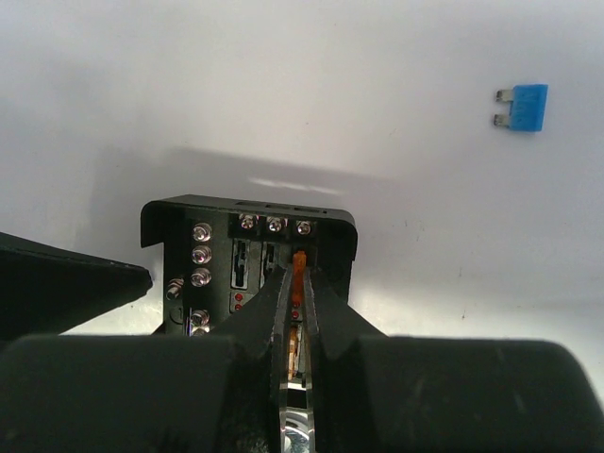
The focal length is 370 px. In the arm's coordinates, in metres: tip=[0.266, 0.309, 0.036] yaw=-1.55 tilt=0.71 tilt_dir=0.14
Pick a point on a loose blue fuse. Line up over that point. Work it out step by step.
Loose blue fuse: pixel (524, 108)
Where the gripper would land: (298, 257)
Offset right in the picture ≈ 0.093 m
Offset up in the picture ≈ 0.065 m
Picture right, in the arm's axes = (cos(yaw), sin(yaw)) = (cos(-1.55), sin(-1.55)) = (0.021, -1.000)
Picture up, in the arm's axes = (-sin(yaw), cos(yaw)) = (1.000, 0.021)
Move = offset right × picture right + offset up × picture up = 0.093 × (0.021, -1.000) + 0.065 × (1.000, 0.021) = (0.067, -0.092) m
Goal = tip + move = (0.266, 0.309) + (0.067, -0.092) = (0.333, 0.217) m
Distance to move = √(0.067² + (-0.092)²) = 0.114 m
Lined up to begin with (within 0.02 m)? 0.114 ≥ 0.02, so no
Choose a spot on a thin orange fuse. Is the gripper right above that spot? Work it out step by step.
Thin orange fuse: pixel (300, 257)
Where the gripper would land: (298, 257)
Offset right in the picture ≈ 0.004 m
Offset up in the picture ≈ 0.007 m
Picture right, in the arm's axes = (cos(yaw), sin(yaw)) = (cos(-1.55), sin(-1.55)) = (0.021, -1.000)
Picture up, in the arm's axes = (-sin(yaw), cos(yaw)) = (1.000, 0.021)
Move = offset right × picture right + offset up × picture up = 0.004 × (0.021, -1.000) + 0.007 × (1.000, 0.021) = (0.007, -0.004) m
Goal = tip + move = (0.266, 0.309) + (0.007, -0.004) = (0.273, 0.305) m
Distance to move = √(0.007² + (-0.004)²) = 0.008 m
Lined up (within 0.02 m)? 0.008 < 0.02, so yes
